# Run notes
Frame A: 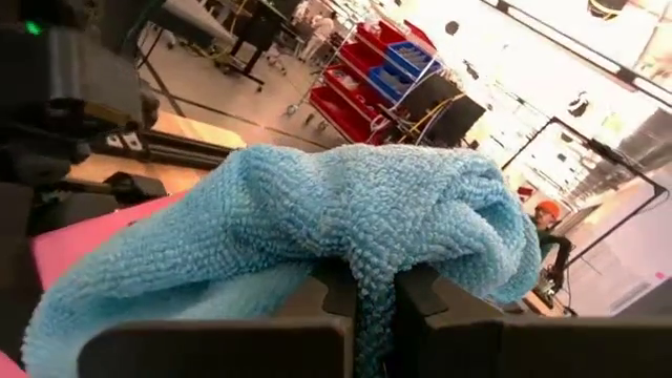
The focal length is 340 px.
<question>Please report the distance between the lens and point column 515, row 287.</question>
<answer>10.1 centimeters</answer>
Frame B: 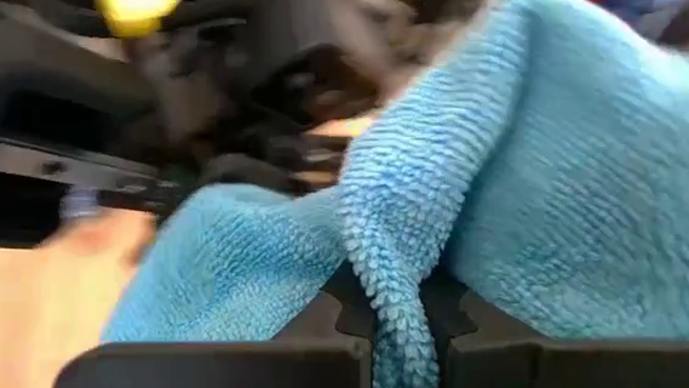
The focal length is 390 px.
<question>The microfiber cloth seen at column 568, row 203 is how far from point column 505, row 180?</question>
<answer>1.4 centimeters</answer>
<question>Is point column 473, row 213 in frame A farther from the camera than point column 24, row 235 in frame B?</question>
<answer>No</answer>
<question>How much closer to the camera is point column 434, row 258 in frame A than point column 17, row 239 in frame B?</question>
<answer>5.5 centimeters</answer>
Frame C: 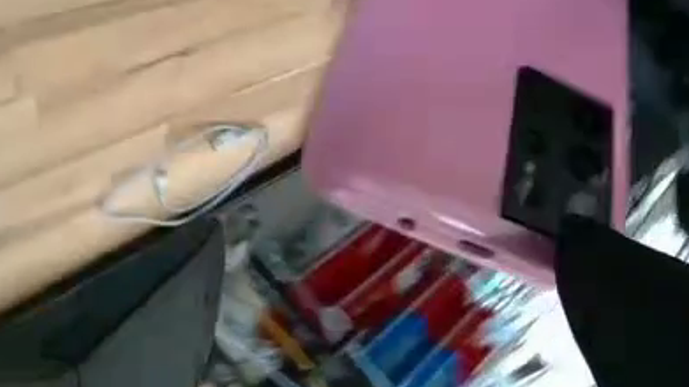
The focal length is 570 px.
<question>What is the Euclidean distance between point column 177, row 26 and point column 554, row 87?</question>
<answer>33.5 centimeters</answer>
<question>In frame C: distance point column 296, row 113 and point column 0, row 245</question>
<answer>36.4 centimeters</answer>
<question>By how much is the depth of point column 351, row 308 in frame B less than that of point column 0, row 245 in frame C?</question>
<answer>38.7 centimeters</answer>
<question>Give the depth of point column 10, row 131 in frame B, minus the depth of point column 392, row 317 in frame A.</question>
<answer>4.0 centimeters</answer>
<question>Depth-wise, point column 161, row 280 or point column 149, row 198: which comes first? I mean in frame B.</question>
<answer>Point column 161, row 280</answer>
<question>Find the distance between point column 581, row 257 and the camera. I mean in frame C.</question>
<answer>9.7 centimeters</answer>
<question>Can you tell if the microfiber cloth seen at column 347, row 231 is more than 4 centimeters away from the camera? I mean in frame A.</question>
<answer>Yes</answer>
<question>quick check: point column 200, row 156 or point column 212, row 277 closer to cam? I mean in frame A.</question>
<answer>Point column 212, row 277</answer>
